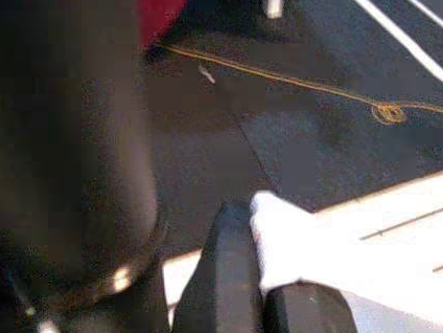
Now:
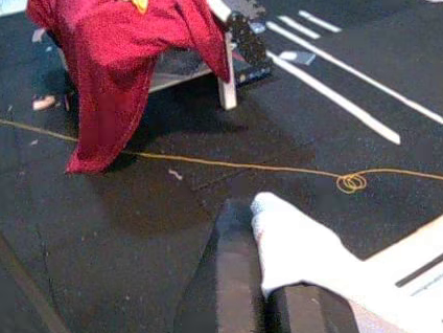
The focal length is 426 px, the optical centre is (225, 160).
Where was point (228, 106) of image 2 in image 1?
[272, 14]
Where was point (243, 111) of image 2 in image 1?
[287, 22]
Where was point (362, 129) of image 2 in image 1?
[409, 61]
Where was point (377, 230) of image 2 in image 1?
[406, 164]
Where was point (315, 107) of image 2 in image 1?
[363, 30]
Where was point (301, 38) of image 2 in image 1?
out of view
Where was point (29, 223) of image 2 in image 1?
hidden
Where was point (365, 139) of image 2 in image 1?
[410, 72]
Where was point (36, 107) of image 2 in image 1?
out of view
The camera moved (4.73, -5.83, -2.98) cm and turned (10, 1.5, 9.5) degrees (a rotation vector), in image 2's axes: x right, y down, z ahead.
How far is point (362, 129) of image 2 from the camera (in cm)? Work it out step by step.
Same point in image 1: (409, 61)
Lens distortion: small
Without the rotation = (409, 61) rotated by (-10, -1.5, -9.5) degrees = (379, 111)
Disparity in y = 111 - 129 = -18 px
Pixels from centre = 111 - 160 = -49 px
Depth = (focal length * move down - pixels from centre * move ahead) / disparity = (426 * (-5.83) - (-49) * (-2.98)) / (-18) = (-2483.58 - 146.02) / (-18) = -2629.6 / (-18) = 146.1 cm
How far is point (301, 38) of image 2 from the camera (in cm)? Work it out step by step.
Same point in image 1: out of view, so can't triangulate
Depth by eye: about 199.4 cm
